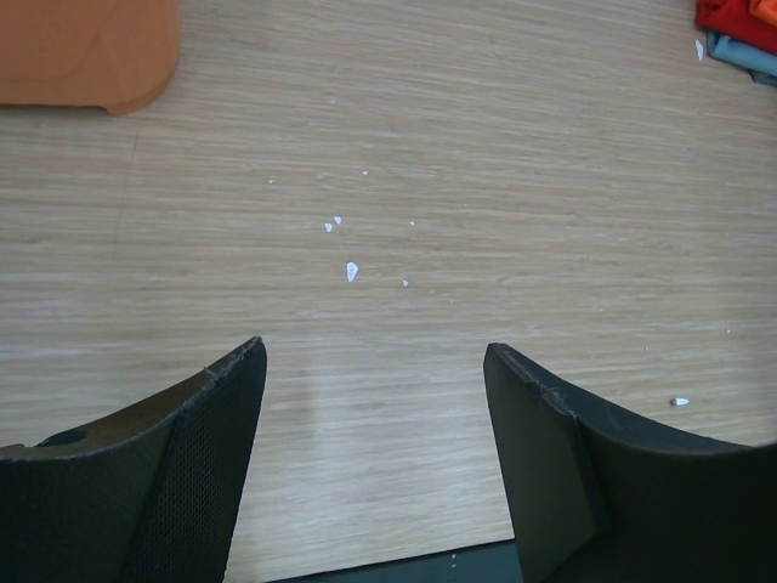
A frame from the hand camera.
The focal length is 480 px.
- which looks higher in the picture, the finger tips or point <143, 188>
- point <143, 188>
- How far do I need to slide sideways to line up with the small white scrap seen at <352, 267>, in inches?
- left by 1.0 in
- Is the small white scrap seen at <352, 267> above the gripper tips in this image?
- yes
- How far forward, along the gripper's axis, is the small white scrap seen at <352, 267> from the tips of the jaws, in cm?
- 18.6 cm
